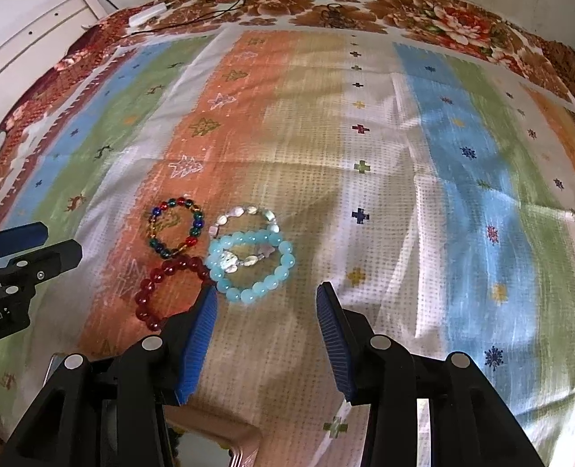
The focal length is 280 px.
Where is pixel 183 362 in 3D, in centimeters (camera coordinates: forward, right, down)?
(7.3, -3.1, 3.9)

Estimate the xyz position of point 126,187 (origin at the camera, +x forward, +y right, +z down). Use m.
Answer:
(0.273, -0.183, -0.052)

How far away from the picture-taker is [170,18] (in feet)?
1.928

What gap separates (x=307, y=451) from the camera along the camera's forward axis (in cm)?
14.2

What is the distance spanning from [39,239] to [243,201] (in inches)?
7.38

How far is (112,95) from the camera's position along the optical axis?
39.6 cm

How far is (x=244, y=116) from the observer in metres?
0.322

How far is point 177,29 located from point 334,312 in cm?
79.6

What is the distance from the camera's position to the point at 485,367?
0.163 metres

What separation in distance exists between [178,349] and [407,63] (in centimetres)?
52.6

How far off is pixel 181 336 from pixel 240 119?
0.297m

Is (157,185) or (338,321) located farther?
(157,185)

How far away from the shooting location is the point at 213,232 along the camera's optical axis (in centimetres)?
24.0

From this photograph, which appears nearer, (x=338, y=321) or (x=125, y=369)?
(x=125, y=369)

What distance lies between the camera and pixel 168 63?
0.433 metres

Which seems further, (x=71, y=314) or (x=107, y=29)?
(x=107, y=29)

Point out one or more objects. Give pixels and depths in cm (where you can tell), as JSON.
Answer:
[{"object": "metal tin", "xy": [241, 461], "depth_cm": 9.9}, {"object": "white panelled wall", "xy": [17, 54]}]

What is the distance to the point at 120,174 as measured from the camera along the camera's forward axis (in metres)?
0.284
